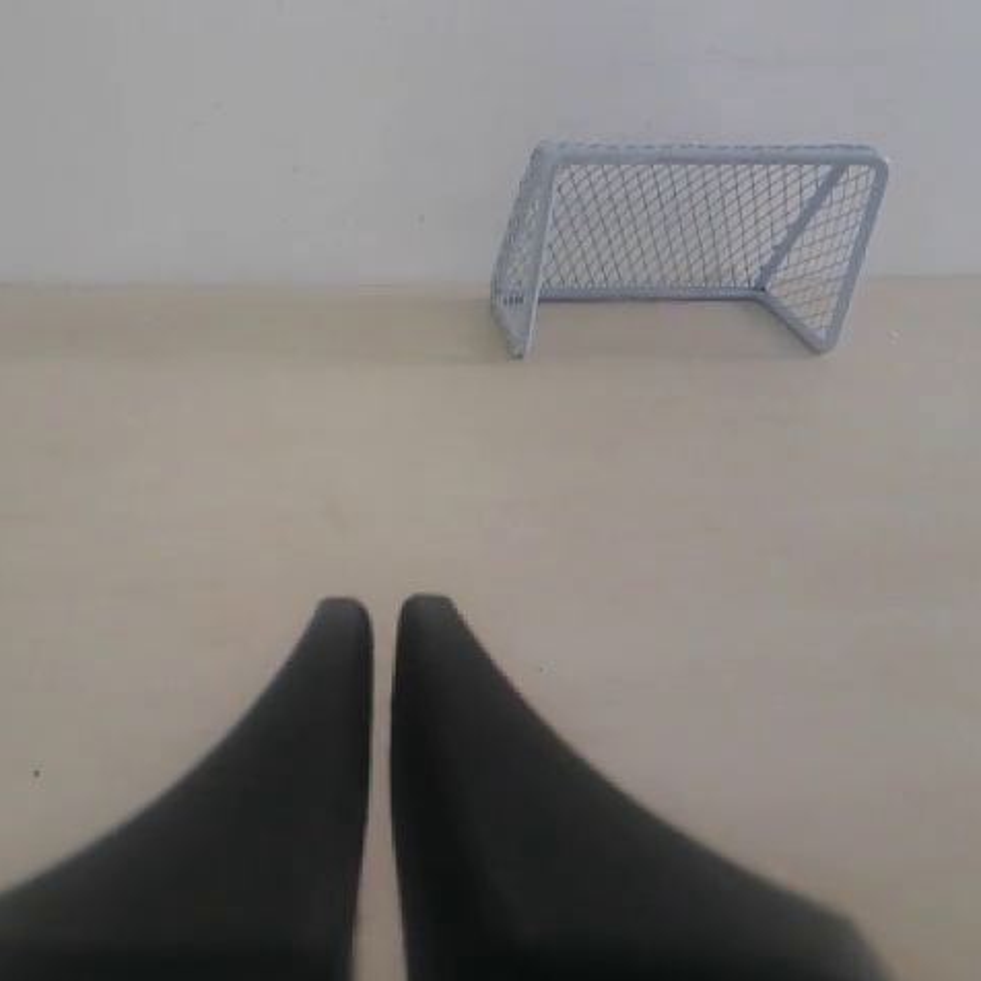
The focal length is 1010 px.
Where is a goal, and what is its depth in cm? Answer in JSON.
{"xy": [668, 221], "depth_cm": 68.1}
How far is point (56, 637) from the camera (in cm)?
38.7
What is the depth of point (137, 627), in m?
0.393
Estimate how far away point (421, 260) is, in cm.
69.3
